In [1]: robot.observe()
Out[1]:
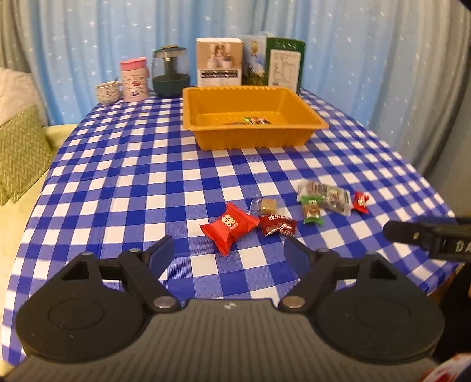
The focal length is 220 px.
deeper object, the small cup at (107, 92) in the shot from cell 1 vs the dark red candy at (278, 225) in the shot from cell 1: The small cup.
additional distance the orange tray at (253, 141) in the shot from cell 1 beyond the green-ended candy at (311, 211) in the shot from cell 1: 12.2 centimeters.
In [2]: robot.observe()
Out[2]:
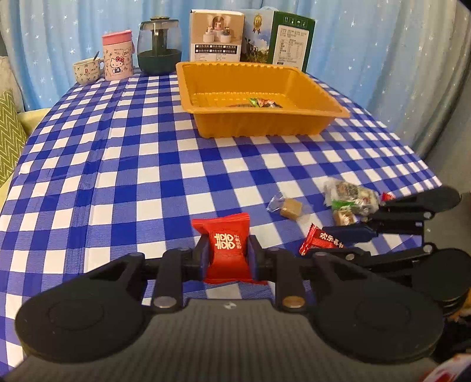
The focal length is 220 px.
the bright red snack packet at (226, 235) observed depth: 14.9 centimeters.
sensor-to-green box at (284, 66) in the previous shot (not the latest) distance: 53.2 centimeters.
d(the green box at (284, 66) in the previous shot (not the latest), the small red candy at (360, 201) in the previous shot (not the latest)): 43.1 centimeters.
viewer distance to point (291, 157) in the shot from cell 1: 40.3 centimeters.
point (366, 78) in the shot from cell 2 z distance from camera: 81.3 centimeters.
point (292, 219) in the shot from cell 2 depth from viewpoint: 23.3 centimeters.
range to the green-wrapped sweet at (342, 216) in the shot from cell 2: 22.4 centimeters.
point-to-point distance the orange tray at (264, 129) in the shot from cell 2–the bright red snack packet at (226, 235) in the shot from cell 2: 22.3 centimeters.
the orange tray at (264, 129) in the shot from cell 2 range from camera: 32.7 centimeters.
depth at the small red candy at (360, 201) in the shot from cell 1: 29.3 centimeters.
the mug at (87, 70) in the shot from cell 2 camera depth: 45.0 centimeters.
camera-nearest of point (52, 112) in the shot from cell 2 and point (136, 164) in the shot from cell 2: Point (136, 164) in the shot from cell 2.
